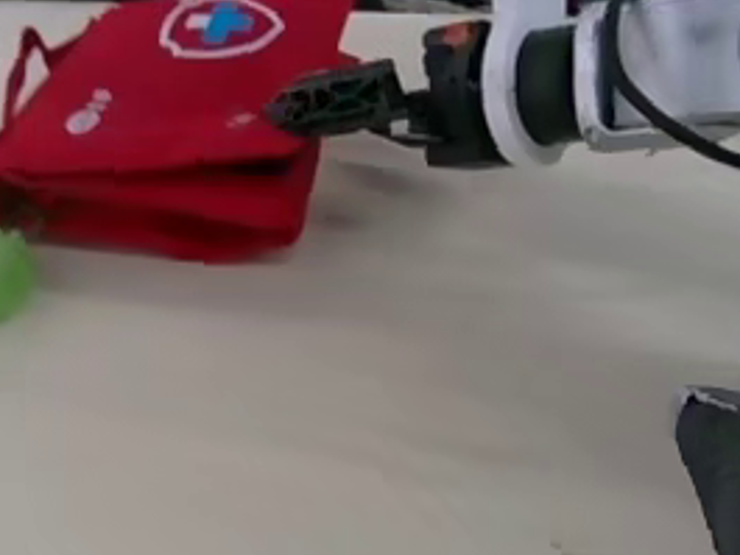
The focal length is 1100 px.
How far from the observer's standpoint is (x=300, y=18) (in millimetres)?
561

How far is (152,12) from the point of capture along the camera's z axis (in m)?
0.578

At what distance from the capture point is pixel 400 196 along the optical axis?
54.3 cm

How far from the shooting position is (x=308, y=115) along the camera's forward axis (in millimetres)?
476

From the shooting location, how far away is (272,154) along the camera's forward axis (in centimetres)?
48.0

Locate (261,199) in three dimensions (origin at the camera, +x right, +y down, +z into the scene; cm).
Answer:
(-4.8, -3.3, 48.1)

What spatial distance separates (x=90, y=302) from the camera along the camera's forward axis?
1.552 ft

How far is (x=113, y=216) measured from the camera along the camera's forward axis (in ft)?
1.674

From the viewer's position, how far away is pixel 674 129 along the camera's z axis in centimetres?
41.7

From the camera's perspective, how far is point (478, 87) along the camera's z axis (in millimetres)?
452
